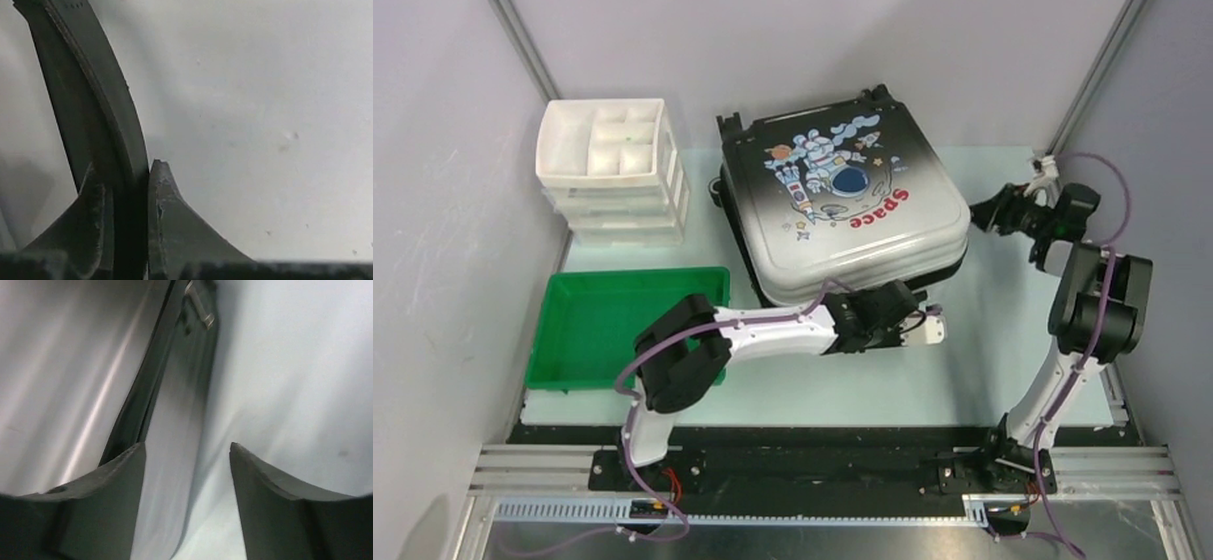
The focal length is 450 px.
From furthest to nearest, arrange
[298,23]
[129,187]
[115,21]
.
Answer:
[115,21], [298,23], [129,187]

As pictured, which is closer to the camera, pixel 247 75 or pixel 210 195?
pixel 247 75

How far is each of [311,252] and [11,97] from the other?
178 millimetres

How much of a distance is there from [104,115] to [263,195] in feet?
0.309

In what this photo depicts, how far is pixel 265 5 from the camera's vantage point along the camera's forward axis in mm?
161

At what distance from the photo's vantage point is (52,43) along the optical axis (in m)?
0.113

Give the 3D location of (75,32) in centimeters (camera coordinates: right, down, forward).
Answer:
(-2.9, -2.8, 11.3)

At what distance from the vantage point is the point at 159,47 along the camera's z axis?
0.593 ft

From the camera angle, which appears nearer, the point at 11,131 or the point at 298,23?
the point at 298,23

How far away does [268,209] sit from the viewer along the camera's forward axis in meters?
0.192

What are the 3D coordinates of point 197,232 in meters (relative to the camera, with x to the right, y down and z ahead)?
(0.002, 0.017, 0.087)

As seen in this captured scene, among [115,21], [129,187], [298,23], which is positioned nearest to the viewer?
[129,187]

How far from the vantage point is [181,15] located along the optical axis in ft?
0.568

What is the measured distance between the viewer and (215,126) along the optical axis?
0.186 metres

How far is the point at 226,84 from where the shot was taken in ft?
0.582

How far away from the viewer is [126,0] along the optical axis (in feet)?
0.583

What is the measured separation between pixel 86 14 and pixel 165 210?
0.195 feet

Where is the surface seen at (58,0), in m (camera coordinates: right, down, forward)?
(-0.033, -0.036, 0.111)

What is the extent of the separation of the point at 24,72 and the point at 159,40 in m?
0.060

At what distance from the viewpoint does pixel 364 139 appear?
0.551 ft

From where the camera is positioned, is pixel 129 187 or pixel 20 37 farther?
pixel 20 37

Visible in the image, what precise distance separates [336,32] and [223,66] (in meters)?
0.042

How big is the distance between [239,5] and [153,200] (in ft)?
0.300
